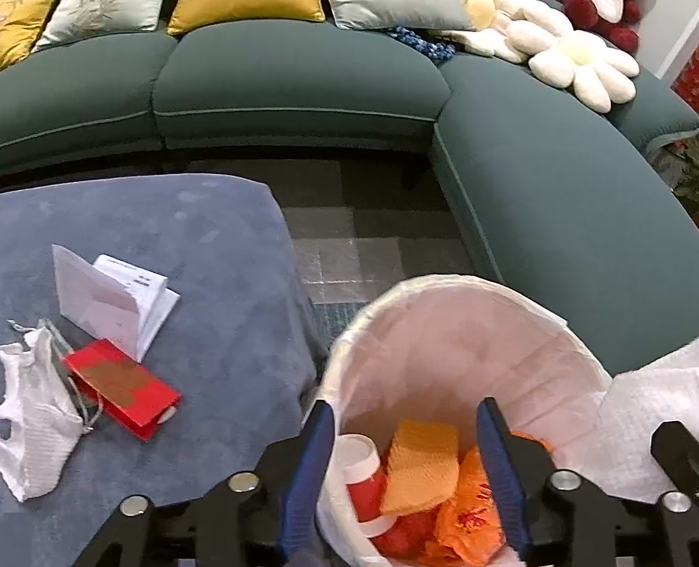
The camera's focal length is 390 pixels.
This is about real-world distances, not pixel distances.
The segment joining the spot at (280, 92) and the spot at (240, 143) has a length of 176 millimeters.
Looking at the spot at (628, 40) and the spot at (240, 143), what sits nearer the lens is the spot at (240, 143).
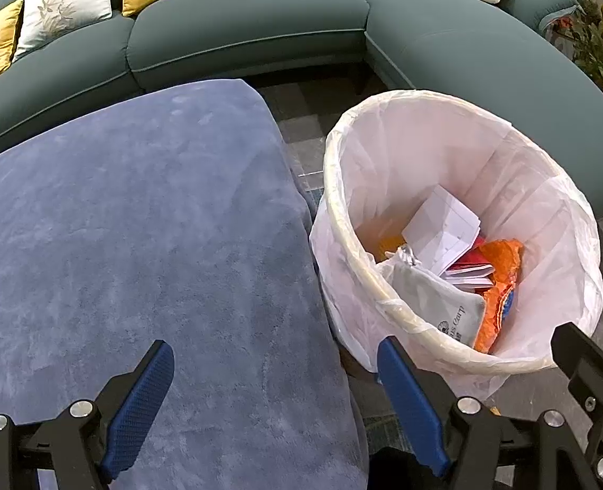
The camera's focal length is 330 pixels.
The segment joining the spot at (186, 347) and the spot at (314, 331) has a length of 101 millimeters.
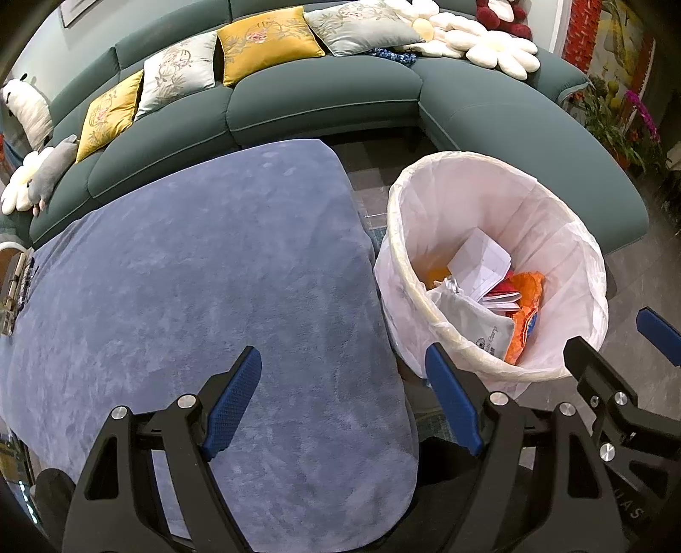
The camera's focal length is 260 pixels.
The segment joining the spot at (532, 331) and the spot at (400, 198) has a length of 227 millimeters.
